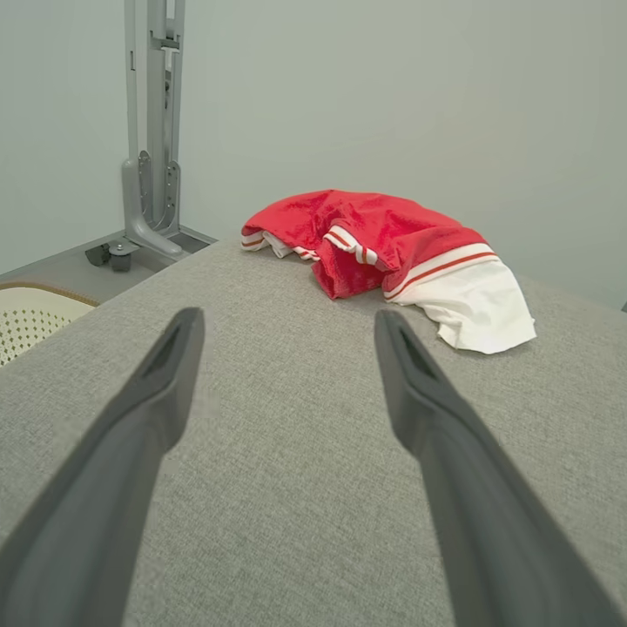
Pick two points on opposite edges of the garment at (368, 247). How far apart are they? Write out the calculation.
Physical size ≈ 25.5 cm
Opposite edges: (266, 207), (528, 311)
Size in pixels = √((528 − 266)² + (311 − 207)²) = 282 px
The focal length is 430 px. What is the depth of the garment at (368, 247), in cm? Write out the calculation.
Distance from the camera = focal length × physical size ÷ size in pixels = 430 × 25.5 ÷ 282 = 38.9 cm
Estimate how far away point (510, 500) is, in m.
0.061
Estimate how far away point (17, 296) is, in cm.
68.2
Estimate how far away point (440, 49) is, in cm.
68.9
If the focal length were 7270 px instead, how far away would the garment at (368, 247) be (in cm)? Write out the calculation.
Distance from the camera = focal length × physical size ÷ size in pixels = 7270 × 25.5 ÷ 282 = 657.4 cm
